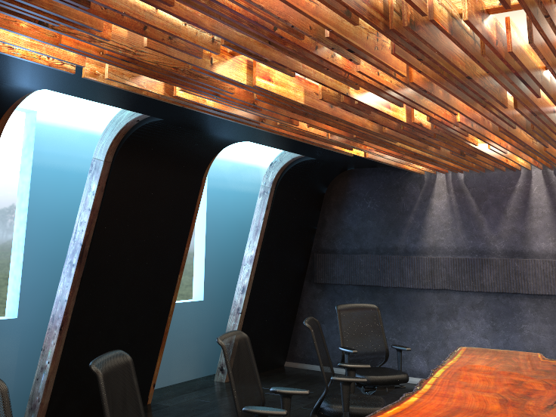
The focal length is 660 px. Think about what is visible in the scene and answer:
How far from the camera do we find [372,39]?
3.70 meters

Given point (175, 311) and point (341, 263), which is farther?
point (341, 263)

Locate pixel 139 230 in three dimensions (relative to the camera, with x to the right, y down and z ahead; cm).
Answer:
(-151, 23, 735)

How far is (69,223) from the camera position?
782cm

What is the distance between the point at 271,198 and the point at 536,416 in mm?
5440

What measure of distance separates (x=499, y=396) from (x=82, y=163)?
5.17 m

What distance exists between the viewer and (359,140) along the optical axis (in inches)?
270

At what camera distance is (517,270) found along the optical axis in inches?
370

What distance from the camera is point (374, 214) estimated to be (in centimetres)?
1048

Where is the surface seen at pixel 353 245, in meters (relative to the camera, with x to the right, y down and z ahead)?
(1.16, 0.54, 10.63)

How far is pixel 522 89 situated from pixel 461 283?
557cm

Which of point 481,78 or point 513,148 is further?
point 513,148

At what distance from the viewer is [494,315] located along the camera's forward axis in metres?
9.56

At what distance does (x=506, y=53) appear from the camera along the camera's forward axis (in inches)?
151

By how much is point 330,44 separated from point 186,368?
708cm

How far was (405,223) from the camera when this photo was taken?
33.6ft

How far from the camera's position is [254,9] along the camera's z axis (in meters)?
3.01

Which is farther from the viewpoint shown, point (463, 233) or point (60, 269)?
point (463, 233)

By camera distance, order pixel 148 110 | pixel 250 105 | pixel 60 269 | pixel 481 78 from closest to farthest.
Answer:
pixel 481 78 → pixel 250 105 → pixel 148 110 → pixel 60 269

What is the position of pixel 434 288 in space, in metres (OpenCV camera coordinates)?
(2.23, 1.11, 9.95)

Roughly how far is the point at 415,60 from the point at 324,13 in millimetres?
977

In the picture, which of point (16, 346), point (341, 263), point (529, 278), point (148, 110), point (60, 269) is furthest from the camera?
point (341, 263)

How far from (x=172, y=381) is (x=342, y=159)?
378 centimetres
